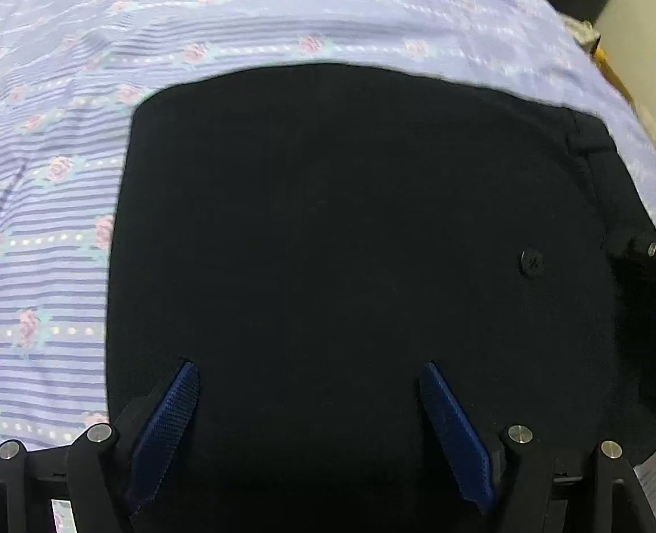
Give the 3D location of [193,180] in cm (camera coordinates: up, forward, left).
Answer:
(3.9, 14.6, 6.0)

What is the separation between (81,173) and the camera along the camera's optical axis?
0.164 meters

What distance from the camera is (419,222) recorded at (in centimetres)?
15.1

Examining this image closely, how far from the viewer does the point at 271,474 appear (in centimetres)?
10.8

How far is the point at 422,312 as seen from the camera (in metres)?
0.137

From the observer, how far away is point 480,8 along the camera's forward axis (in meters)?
0.314

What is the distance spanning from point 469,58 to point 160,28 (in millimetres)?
262

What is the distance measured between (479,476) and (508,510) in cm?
1.7

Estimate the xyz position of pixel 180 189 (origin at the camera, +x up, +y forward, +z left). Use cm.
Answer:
(3.5, 14.4, 6.6)

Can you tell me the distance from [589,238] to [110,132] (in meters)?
0.296

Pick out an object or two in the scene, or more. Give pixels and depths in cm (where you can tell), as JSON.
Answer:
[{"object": "black pants", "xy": [343, 238], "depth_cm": 14.4}, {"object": "lilac flowered bedsheet", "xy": [1, 170]}, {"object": "button", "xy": [532, 261], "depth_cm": 15.2}]

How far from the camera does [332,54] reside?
0.736 feet

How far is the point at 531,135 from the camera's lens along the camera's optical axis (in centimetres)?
17.9

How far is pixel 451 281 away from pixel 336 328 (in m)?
0.054

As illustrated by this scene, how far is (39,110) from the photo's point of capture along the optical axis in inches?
6.94

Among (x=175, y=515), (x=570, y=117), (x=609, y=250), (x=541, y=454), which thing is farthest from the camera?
(x=570, y=117)

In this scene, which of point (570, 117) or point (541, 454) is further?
point (570, 117)

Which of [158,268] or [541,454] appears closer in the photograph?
[541,454]
